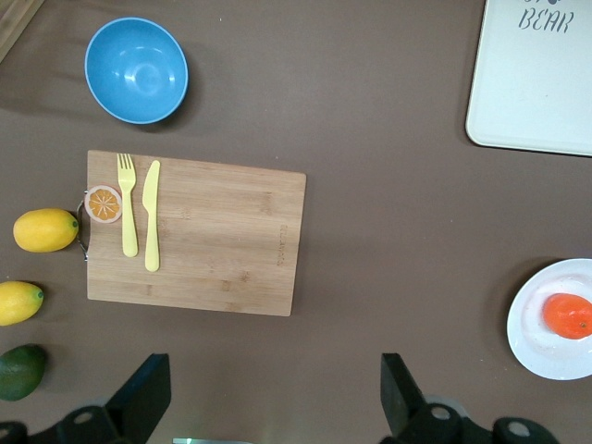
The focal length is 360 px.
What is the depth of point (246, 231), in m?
0.57
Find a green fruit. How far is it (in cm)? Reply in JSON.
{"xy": [21, 363], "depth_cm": 55.1}
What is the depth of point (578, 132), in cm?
58.0
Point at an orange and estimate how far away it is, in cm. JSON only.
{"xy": [102, 199], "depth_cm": 54.0}
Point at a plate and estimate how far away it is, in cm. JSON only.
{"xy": [553, 356], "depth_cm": 64.7}
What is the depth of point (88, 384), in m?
0.61
